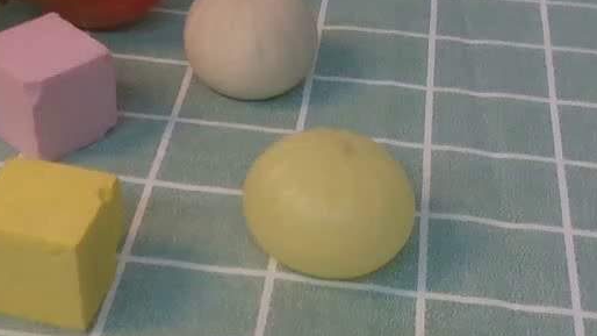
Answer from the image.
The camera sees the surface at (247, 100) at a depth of 413 mm.
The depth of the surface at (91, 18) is 429 mm.
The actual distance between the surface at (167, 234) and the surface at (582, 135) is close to 164 mm.
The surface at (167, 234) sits 348 mm from the camera.
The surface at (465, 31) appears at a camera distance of 461 mm.
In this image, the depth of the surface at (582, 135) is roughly 406 mm.
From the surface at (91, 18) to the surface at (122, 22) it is 15 mm.
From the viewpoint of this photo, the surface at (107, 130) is 390 mm away.
